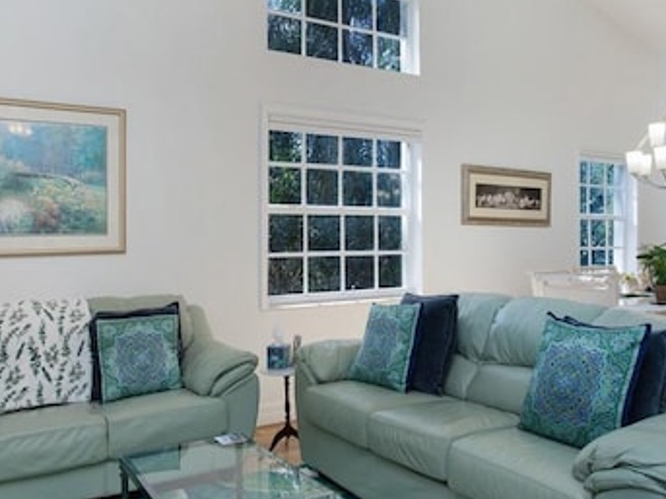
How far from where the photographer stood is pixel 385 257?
16.8ft

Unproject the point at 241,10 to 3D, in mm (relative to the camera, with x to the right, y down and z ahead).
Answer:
(-598, -1567, 4284)

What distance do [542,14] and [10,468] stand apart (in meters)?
5.51

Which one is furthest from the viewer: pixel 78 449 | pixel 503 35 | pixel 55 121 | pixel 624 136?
pixel 624 136

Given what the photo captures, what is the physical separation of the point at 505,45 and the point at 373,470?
416cm

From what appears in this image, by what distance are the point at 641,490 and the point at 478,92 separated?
421cm

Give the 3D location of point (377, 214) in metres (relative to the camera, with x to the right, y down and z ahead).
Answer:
(0.35, -0.27, 5.04)

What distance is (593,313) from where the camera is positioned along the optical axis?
2827 mm

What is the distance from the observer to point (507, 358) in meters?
3.05

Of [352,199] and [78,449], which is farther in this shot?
[352,199]

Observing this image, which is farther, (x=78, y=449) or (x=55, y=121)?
(x=55, y=121)

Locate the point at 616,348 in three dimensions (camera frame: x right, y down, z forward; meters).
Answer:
(1.01, 0.35, 2.32)

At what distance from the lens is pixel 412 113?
510 centimetres

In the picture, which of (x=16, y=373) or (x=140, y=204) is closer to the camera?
(x=16, y=373)

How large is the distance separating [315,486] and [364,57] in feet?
11.5

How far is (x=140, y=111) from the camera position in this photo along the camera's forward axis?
12.9ft

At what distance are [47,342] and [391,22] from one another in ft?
11.4

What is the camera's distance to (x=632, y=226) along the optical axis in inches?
272

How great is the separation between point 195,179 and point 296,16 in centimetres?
142

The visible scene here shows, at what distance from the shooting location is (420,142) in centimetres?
517

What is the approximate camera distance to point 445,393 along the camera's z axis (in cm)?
321

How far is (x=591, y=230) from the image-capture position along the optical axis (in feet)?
21.6

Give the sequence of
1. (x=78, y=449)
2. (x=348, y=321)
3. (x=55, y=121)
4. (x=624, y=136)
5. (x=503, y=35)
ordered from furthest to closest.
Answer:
(x=624, y=136), (x=503, y=35), (x=348, y=321), (x=55, y=121), (x=78, y=449)
